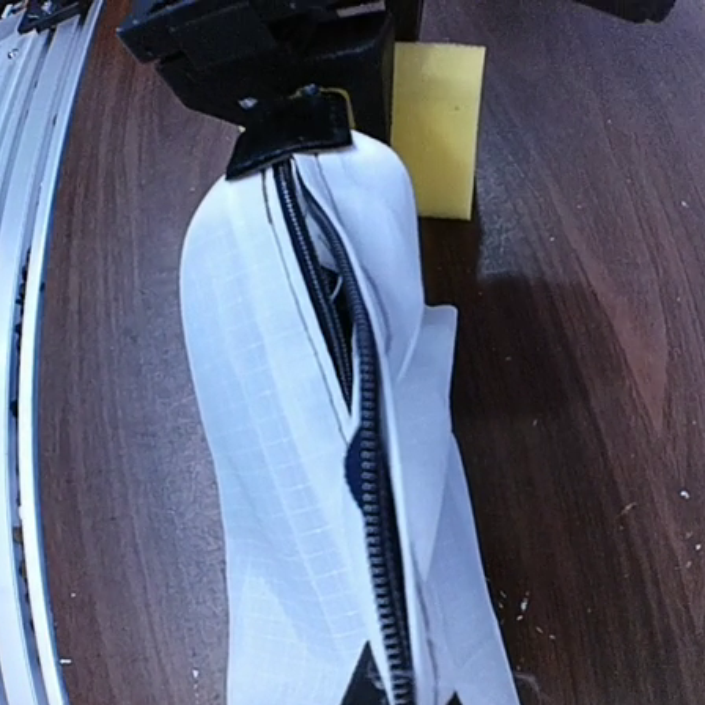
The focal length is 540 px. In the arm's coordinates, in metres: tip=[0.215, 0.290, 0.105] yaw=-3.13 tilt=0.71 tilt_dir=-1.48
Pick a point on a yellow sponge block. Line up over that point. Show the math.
Yellow sponge block: pixel (438, 77)
Going straight down, the gripper lands at: (417, 600)
Offset right in the image ≈ 0.014 m
Offset up in the image ≈ 0.169 m
Image right, in the arm's axes = (cos(yaw), sin(yaw)) = (cos(-3.13), sin(-3.13)) = (-1.000, -0.012)
Image up, in the arm's axes = (-sin(yaw), cos(yaw)) = (0.012, -1.000)
Move = offset right * image right + offset up * image up = 0.014 * (-1.000, -0.012) + 0.169 * (0.012, -1.000) = (-0.012, -0.169) m
Target = tip + move = (0.215, 0.290) + (-0.012, -0.169) = (0.203, 0.121) m
Length of the move = sqrt((-0.012)^2 + (-0.169)^2) = 0.169 m
Lined up before moving (within 0.02 m)? 0.169 >= 0.02, so no
